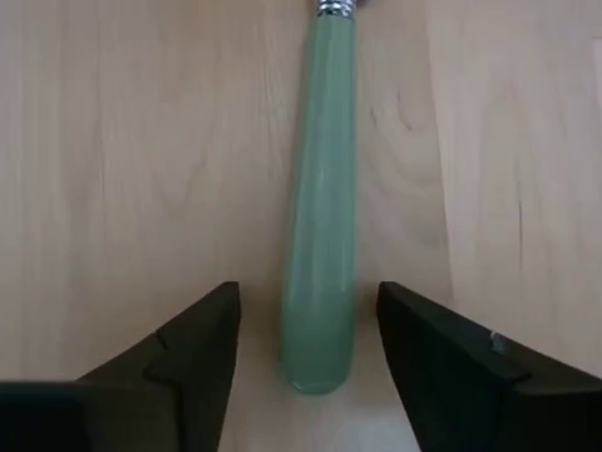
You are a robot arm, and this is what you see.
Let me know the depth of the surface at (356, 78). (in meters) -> 0.109
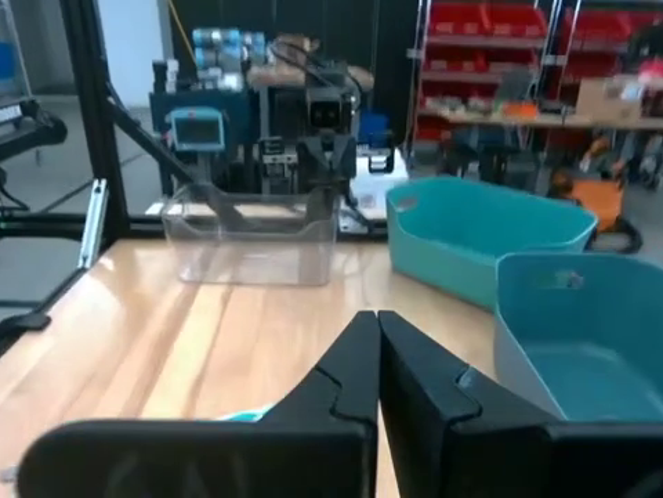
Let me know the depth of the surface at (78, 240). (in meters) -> 0.756
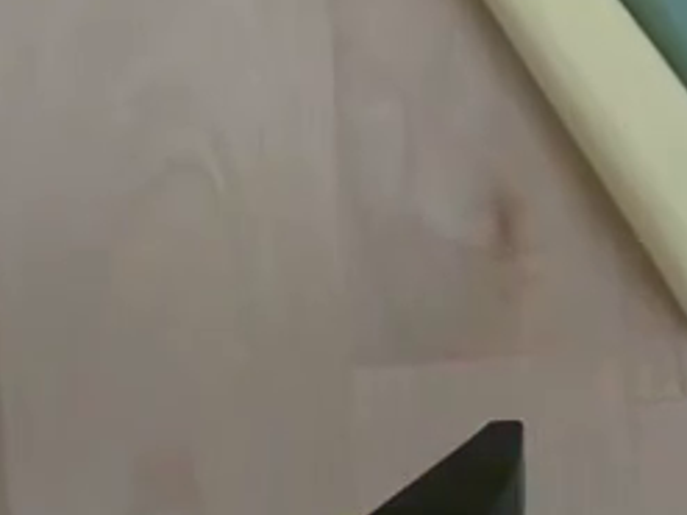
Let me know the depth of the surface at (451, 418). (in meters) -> 0.142
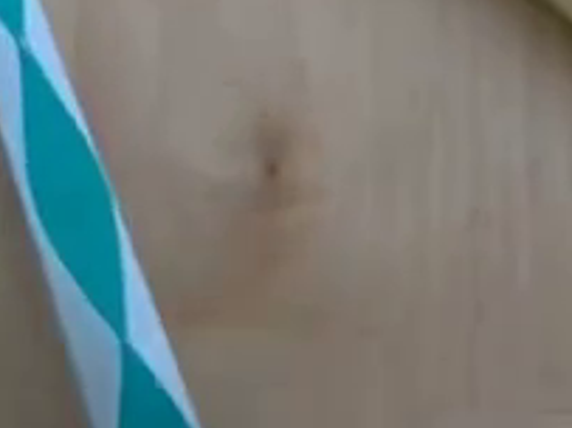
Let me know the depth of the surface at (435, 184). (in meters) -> 0.125
